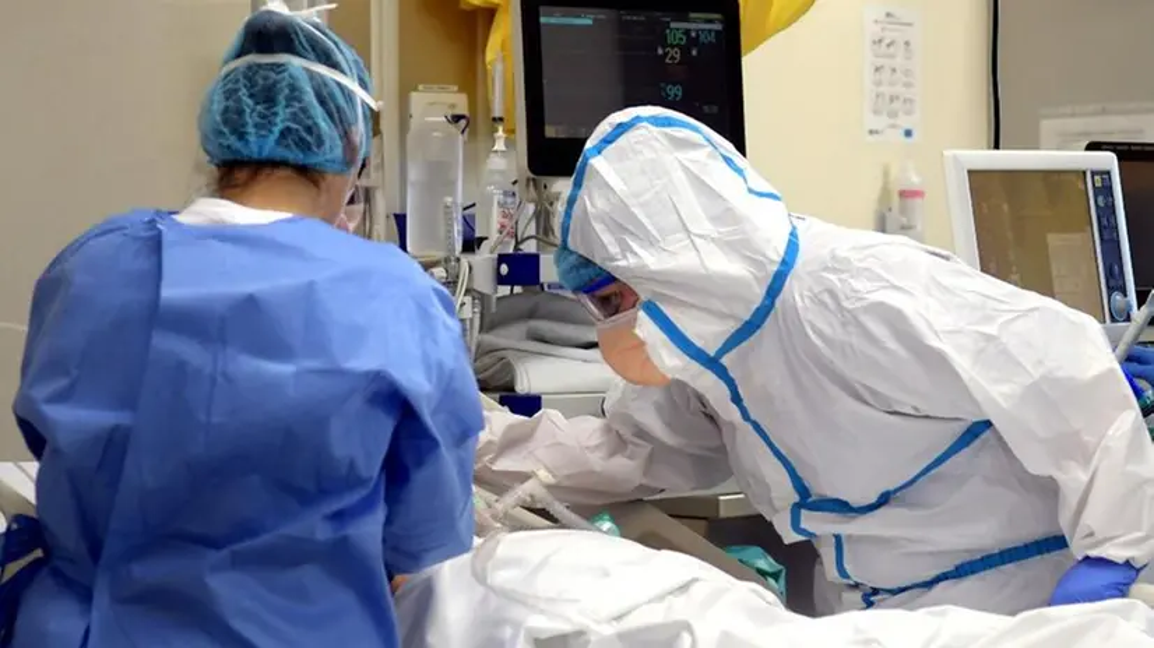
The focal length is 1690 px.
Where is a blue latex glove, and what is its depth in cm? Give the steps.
Position in the image: (1094, 581)
Opposite edges: (1054, 591), (1140, 570)
Apparent size = √((1140 − 1054)² + (591 − 570)²) = 89 px
Real size ≈ 11.3 cm
Distance = focal length × real size / apparent size = 1690 × 11.3 / 89 = 214.6 cm
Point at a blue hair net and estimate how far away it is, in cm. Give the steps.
Position in the image: (288, 99)
Opposite edges: (208, 91), (370, 109)
Apparent size = √((370 − 208)² + (109 − 91)²) = 163 px
Real size ≈ 19.9 cm
Distance = focal length × real size / apparent size = 1690 × 19.9 / 163 = 206.3 cm
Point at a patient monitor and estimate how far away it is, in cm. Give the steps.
Position in the image: (1045, 225)
Opposite edges: (946, 155), (1135, 295)
Apparent size = √((1135 − 946)² + (295 − 155)²) = 235 px
Real size ≈ 39.9 cm
Distance = focal length × real size / apparent size = 1690 × 39.9 / 235 = 286.9 cm
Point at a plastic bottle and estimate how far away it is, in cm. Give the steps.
Position in the image: (433, 187)
Opposite edges: (432, 254), (436, 115)
Apparent size = √((436 − 432)² + (254 − 115)²) = 139 px
Real size ≈ 24.9 cm
Distance = focal length × real size / apparent size = 1690 × 24.9 / 139 = 302.7 cm
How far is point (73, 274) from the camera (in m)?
1.806
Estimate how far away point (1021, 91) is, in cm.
385.3
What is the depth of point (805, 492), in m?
2.341
